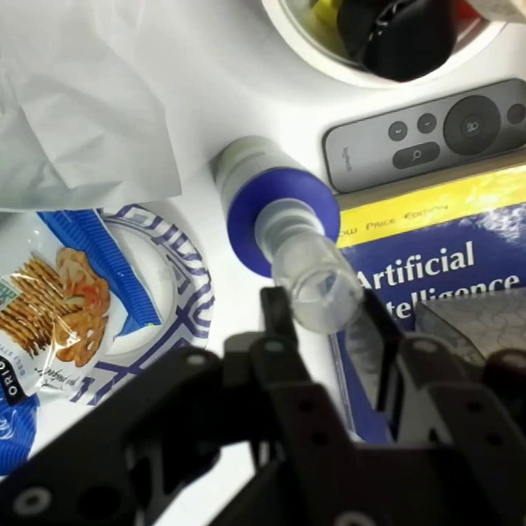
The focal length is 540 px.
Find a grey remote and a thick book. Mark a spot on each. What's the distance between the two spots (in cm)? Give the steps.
Grey remote: pixel (454, 130), depth ≈ 35.6 cm
Thick book: pixel (483, 227), depth ≈ 34.1 cm
Difference across the image ≈ 6.7 cm
Depth difference = 35.6 - 34.1 = 1.5 cm
Distance = sqrt(difference across the image^2 + depth difference^2) = sqrt(6.7^2 + 1.5^2) = 6.9 cm
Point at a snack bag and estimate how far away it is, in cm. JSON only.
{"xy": [9, 329], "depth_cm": 31.2}
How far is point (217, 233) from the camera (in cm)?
37.5
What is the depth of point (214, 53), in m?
0.34
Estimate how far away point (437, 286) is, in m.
0.35
